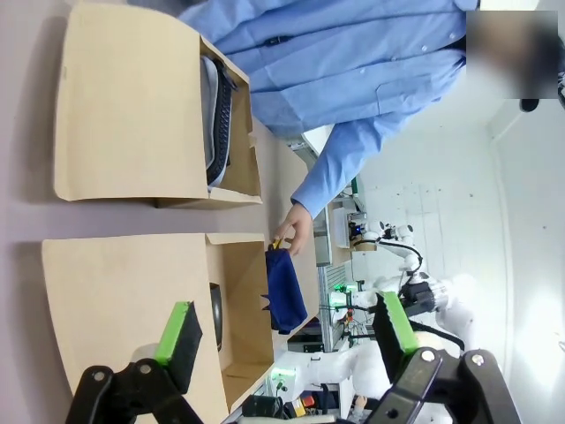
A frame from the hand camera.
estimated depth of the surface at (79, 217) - 0.290 m
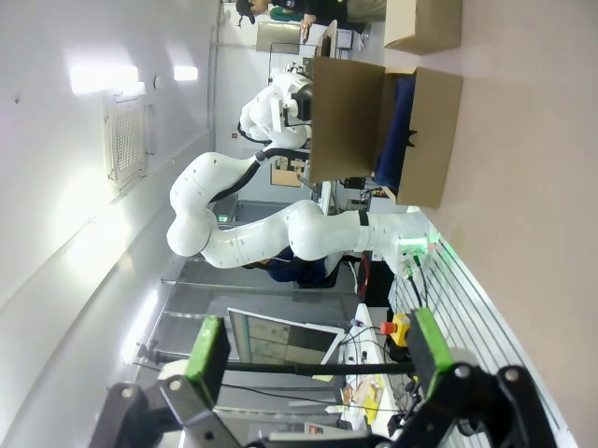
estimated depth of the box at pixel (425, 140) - 0.527 m
